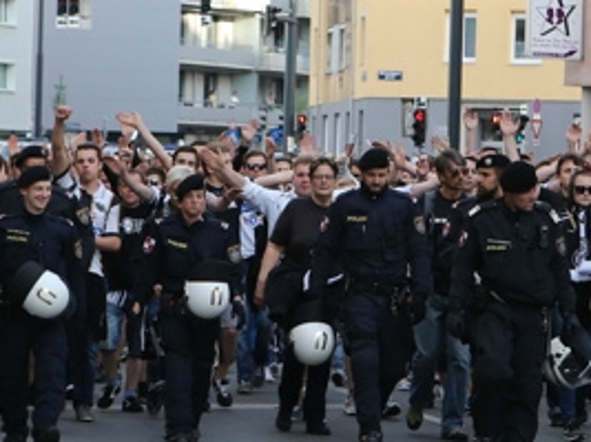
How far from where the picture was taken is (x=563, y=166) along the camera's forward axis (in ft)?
59.0

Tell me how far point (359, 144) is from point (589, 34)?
22.0 meters

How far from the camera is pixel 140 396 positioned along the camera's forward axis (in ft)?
58.7

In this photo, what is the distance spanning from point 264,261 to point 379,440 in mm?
1348

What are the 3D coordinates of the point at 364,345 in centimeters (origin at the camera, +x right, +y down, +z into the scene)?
(38, 70, 1511)

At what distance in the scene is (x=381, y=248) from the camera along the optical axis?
15246 mm

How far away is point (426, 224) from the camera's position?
15518mm

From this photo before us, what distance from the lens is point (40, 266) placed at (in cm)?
1475

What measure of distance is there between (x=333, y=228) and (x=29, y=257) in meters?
1.71

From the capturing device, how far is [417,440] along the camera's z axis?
16.0m

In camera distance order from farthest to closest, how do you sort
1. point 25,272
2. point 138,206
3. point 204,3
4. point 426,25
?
point 426,25 → point 204,3 → point 138,206 → point 25,272

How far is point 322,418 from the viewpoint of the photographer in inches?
639

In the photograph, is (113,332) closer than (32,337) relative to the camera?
No

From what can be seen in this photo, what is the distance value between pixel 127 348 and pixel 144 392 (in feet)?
1.30

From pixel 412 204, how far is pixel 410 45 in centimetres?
5465

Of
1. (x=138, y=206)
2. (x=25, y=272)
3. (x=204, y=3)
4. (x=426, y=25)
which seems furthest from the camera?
(x=426, y=25)

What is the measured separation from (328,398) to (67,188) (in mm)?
2903

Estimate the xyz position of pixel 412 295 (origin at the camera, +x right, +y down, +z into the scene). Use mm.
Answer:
(656, 415, 15190)

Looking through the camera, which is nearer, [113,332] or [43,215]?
[43,215]

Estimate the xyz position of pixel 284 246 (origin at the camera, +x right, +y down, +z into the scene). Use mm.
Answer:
(-64, 147, 15673)

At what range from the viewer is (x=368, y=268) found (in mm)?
15231

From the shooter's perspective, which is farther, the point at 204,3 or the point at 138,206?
the point at 204,3

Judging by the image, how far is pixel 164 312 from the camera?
15.1 metres
